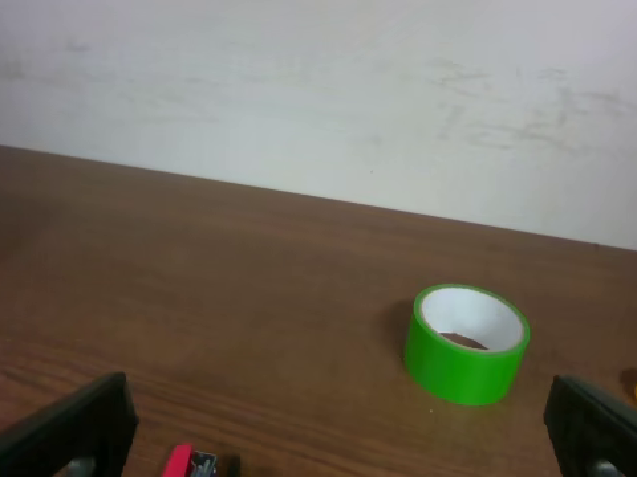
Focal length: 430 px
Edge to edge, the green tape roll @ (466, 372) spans 8.2cm.
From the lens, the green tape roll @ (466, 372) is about 30.7cm away.
